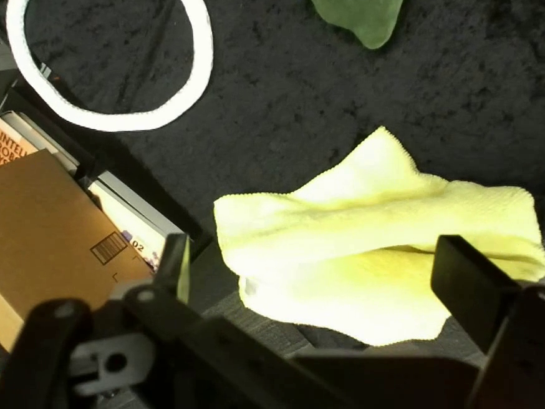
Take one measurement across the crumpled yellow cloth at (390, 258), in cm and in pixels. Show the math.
Real span ≈ 12.9 cm
Edges: (346, 156), (426, 339)
Span in pixels = √((426 − 346)² + (339 − 156)²) = 200 px
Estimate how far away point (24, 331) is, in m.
0.099
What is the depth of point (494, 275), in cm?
12.8
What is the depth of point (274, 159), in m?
0.339
